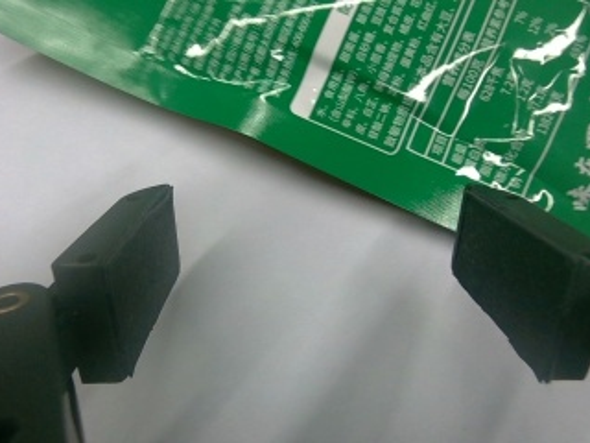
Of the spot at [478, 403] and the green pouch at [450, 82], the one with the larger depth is the green pouch at [450, 82].
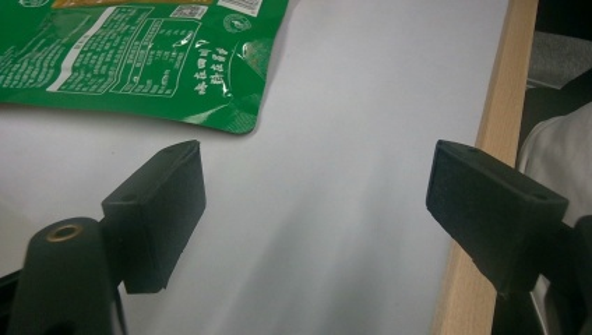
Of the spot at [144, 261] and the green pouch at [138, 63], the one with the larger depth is the green pouch at [138, 63].
